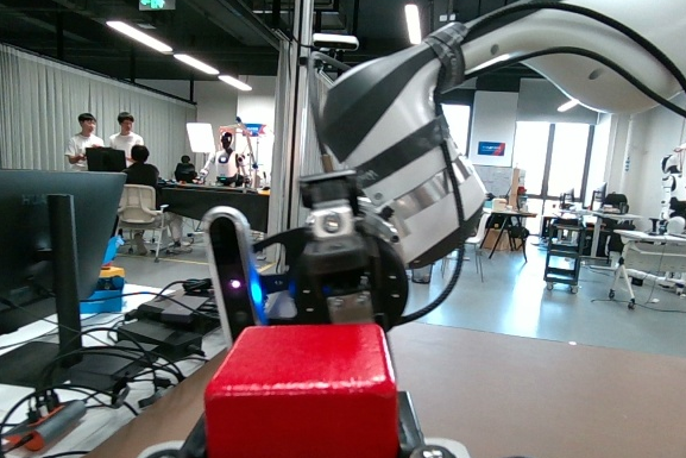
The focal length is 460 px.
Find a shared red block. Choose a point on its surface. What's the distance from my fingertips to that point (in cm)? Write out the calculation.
Where the fingertips would meet: pixel (312, 416), depth ≈ 16.4 cm
Shared red block: pixel (300, 433), depth ≈ 11.1 cm
Ahead = object depth - fingertip depth = 11.1 - 16.4 = -5.3 cm
Right of the fingertips ≈ 0.0 cm
Down from the fingertips ≈ -1.6 cm
Distance = sqrt(ahead^2 + right^2 + down^2) = sqrt((-5.3)^2 + 0.0^2 + (-1.6)^2) = 5.5 cm
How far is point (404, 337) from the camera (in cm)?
121.4
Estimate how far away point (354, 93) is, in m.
0.375
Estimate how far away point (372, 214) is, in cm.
34.6
